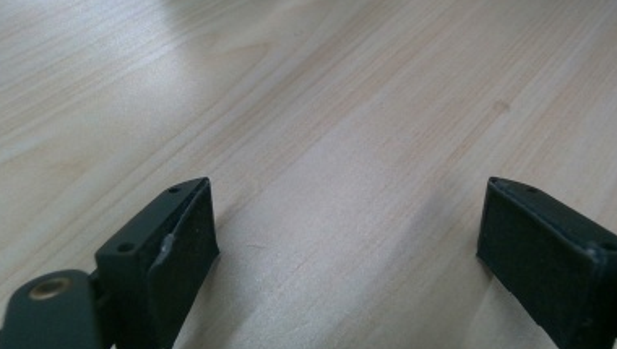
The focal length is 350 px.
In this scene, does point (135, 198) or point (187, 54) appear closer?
point (135, 198)

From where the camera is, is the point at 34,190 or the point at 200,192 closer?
the point at 200,192

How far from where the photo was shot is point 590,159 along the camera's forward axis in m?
0.118

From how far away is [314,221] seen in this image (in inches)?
4.28

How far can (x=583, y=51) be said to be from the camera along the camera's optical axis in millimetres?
143

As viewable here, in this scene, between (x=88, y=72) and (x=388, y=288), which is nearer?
(x=388, y=288)

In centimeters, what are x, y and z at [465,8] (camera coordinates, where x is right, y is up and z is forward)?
(7.0, 7.4, 15.6)

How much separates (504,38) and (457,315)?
0.117m

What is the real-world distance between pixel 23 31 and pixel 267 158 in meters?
0.123

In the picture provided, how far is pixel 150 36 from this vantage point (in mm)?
148

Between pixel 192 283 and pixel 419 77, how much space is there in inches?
4.32

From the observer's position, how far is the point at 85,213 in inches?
4.36

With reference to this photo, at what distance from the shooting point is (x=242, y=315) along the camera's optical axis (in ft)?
0.315

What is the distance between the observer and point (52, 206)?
0.112 metres

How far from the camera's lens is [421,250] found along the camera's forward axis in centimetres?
10.4

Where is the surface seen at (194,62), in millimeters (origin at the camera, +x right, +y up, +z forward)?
(-46, 45, 141)

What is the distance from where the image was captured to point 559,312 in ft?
0.213

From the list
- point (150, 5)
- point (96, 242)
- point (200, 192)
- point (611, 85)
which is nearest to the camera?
point (200, 192)

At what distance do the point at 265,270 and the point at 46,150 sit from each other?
0.088 m

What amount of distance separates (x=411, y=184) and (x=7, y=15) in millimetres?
184

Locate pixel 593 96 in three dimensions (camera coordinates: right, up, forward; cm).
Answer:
(10.8, 3.0, 13.1)

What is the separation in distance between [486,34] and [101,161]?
15.8 cm

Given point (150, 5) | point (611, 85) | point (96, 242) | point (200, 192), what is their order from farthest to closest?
point (150, 5), point (611, 85), point (96, 242), point (200, 192)
